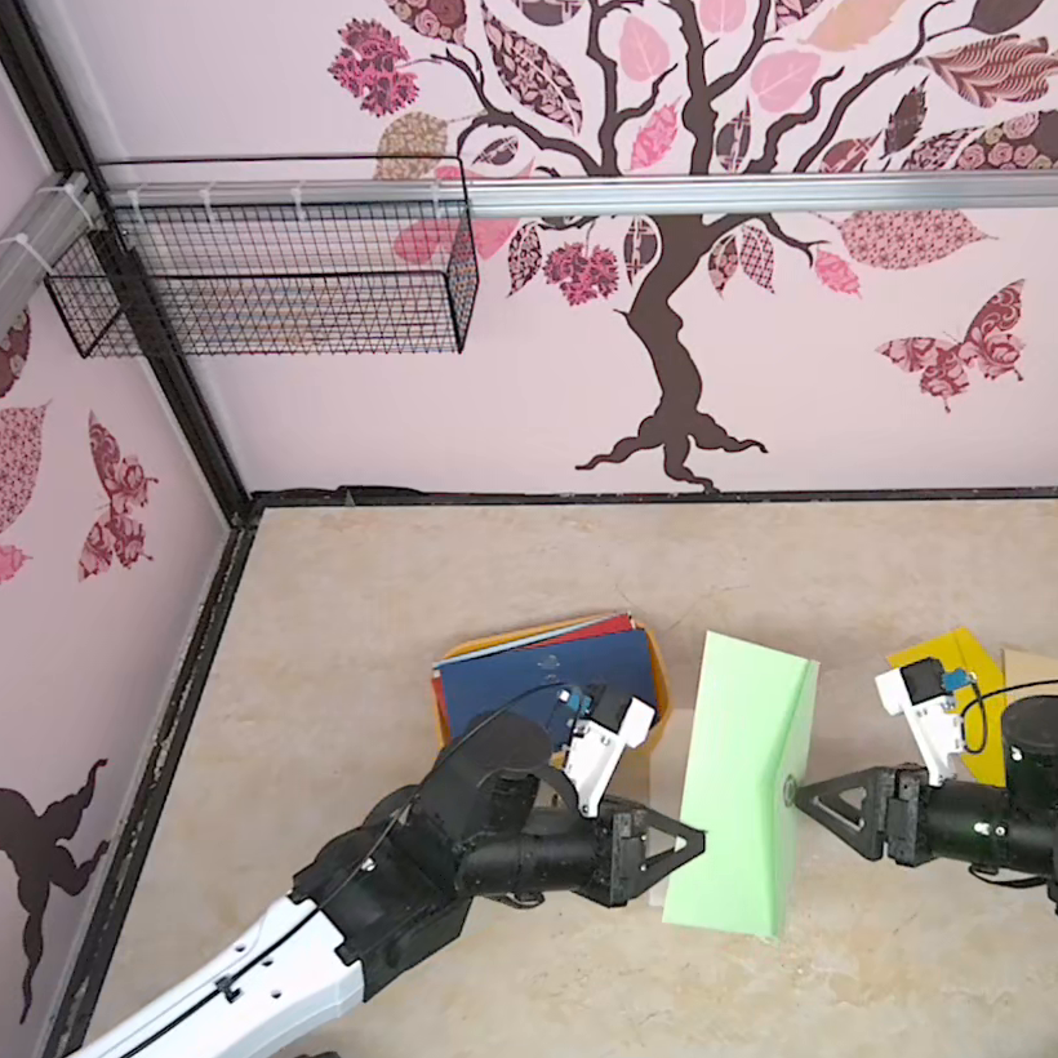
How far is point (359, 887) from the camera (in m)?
0.533
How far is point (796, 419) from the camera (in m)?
1.204
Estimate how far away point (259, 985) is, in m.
0.487
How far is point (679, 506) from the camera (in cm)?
124.7
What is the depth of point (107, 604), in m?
1.008
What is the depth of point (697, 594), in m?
1.139
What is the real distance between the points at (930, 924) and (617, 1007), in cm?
30.4
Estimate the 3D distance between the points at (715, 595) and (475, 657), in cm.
31.2
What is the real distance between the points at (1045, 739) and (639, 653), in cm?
49.7
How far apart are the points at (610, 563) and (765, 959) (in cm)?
50.6
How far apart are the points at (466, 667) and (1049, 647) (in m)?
0.666
